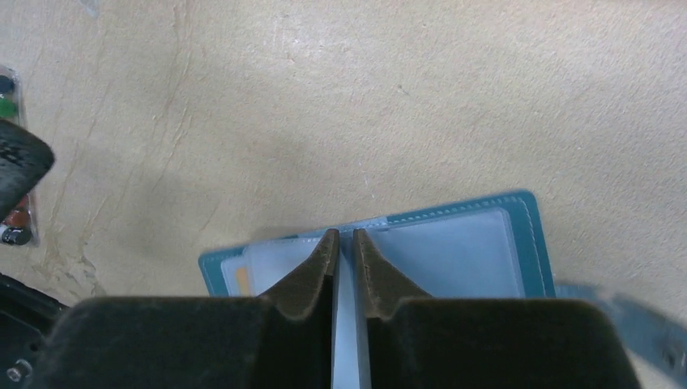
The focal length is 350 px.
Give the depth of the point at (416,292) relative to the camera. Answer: ~3.2 inches.
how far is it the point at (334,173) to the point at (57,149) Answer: ~6.0 inches.
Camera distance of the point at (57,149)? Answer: ~7.3 inches.
